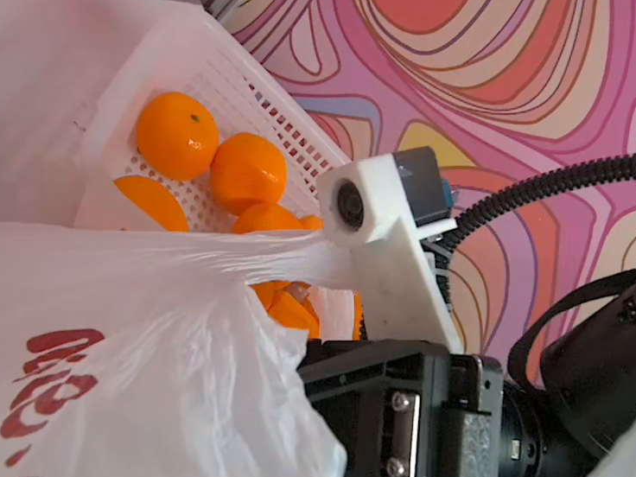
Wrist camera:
Where along the depth axis is the basket near (232, 76), counting from the camera? -> 569 mm
How far from the camera would you say point (17, 7) is? -> 518 mm
Out of point (228, 100) and point (374, 132), which one is the farther away? -> point (374, 132)
What depth would a depth sensor at the camera report for point (585, 124)? -> 658 mm
